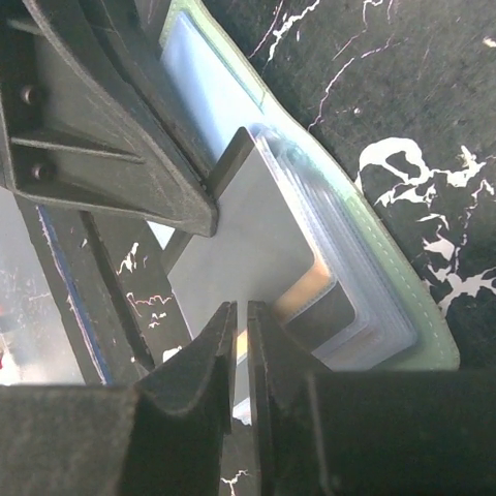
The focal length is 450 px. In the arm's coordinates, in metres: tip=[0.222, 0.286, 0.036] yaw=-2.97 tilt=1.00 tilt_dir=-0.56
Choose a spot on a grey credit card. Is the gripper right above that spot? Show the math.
Grey credit card: at (254, 238)
Going straight down, the gripper lands at: (299, 290)
Error right in the image ≈ -0.001 m
Error up in the image ≈ 0.023 m
Image right, in the arm's axes = (cos(yaw), sin(yaw)) = (cos(-2.97), sin(-2.97)) = (-0.985, -0.171)
Image up, in the arm's axes = (-sin(yaw), cos(yaw)) = (0.171, -0.985)
Move = error right * image right + error up * image up = -0.001 * (-0.985, -0.171) + 0.023 * (0.171, -0.985) = (0.005, -0.022) m
New position = tip + move = (0.222, 0.286) + (0.005, -0.022) = (0.227, 0.264) m
Length of the move = sqrt(0.005^2 + (-0.022)^2) = 0.023 m
Lined up (within 0.02 m)? 0.023 >= 0.02, so no
